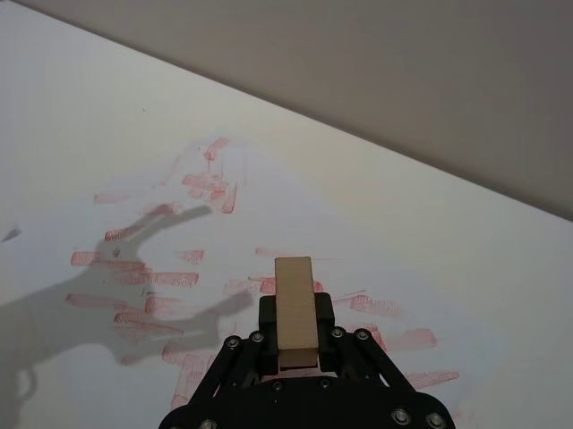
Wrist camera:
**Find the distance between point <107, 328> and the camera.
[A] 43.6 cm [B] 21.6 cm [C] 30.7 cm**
[B] 21.6 cm

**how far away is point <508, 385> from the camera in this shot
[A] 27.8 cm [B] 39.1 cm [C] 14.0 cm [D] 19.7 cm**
[D] 19.7 cm

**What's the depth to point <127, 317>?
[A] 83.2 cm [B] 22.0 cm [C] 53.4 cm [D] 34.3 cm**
[B] 22.0 cm

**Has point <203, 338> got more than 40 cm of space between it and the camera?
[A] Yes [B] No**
[B] No

